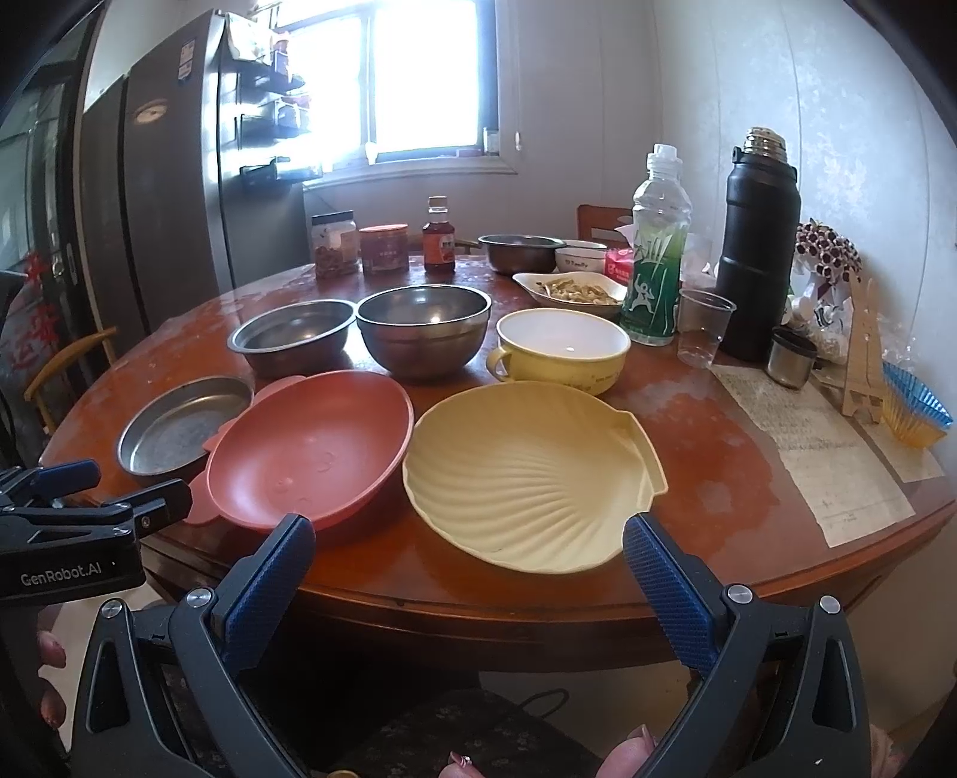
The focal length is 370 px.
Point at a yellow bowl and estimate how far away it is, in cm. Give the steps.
Location: (533, 352)
Edge pixels: (499, 340), (625, 359)
Size in the image = sqrt((625 - 499)^2 + (359 - 340)^2) = 127 px
Actual size ≈ 9.6 cm
Distance = focal length * actual size / size in the image = 370 * 9.6 / 127 = 28.0 cm
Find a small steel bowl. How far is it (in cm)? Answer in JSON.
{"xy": [423, 333], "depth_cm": 26.3}
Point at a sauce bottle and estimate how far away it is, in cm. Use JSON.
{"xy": [436, 233], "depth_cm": 62.7}
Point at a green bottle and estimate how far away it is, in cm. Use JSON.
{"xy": [663, 206], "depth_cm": 30.4}
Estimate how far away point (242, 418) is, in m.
0.227
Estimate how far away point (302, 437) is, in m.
0.244
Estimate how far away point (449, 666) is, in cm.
16.4
